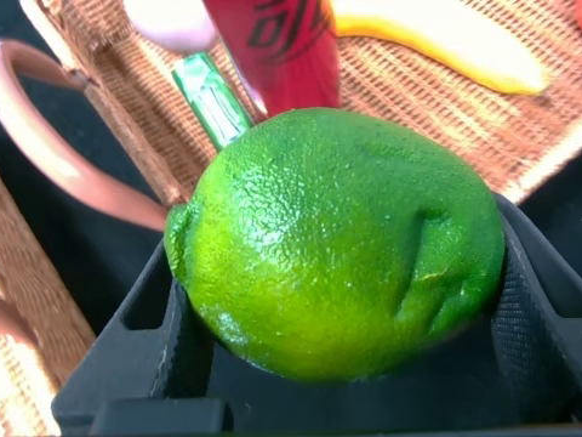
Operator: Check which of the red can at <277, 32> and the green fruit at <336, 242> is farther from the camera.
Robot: the red can
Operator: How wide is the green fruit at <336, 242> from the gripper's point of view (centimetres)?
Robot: approximately 6.2 cm
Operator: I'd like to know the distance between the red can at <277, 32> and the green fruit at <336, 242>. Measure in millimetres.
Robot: approximately 115 mm
